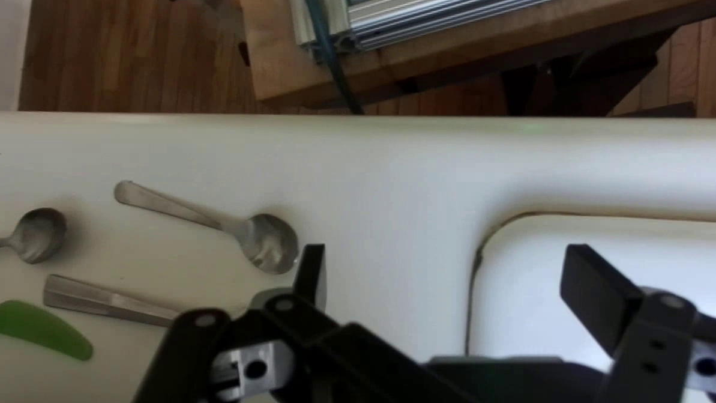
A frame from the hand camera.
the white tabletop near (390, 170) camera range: 228 mm
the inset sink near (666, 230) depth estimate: 182 mm
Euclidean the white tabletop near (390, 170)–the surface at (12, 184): 253 mm
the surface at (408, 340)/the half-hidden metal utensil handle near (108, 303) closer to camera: the surface at (408, 340)
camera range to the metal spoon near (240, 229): 246 mm
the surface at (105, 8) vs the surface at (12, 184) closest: the surface at (12, 184)
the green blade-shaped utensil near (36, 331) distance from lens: 278 mm
